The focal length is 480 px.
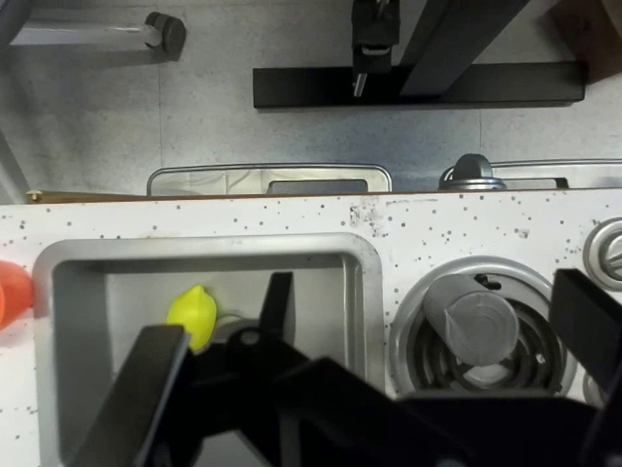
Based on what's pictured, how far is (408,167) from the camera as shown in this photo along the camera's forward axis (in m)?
0.883

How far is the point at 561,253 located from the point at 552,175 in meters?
0.148

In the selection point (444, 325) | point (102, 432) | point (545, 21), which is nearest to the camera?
point (102, 432)

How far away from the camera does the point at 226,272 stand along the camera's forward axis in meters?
0.399

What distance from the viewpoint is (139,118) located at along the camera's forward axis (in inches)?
35.91

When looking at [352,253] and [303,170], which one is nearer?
[352,253]

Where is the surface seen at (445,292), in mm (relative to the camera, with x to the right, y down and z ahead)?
(81, 35, 280)

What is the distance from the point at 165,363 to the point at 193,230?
0.251 metres

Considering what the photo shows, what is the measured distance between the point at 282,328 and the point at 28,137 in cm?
98.0

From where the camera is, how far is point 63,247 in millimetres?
342

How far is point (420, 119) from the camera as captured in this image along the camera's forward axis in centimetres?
88.3

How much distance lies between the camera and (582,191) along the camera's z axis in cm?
32.0

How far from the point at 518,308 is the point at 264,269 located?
19.8 cm

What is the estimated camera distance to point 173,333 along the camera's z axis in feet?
0.362

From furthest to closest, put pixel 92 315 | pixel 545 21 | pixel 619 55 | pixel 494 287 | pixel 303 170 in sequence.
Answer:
pixel 545 21 > pixel 619 55 > pixel 303 170 > pixel 92 315 > pixel 494 287

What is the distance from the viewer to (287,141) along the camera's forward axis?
896 millimetres

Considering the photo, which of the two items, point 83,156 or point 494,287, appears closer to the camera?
point 494,287

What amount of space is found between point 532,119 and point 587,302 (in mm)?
856

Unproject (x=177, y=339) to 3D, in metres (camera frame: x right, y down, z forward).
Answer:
(-0.029, 0.023, 0.108)

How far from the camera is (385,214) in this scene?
0.330 metres

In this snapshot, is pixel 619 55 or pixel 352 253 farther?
pixel 619 55

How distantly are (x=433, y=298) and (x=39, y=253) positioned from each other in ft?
0.886

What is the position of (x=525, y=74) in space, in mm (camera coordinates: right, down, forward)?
(403, -298, 868)
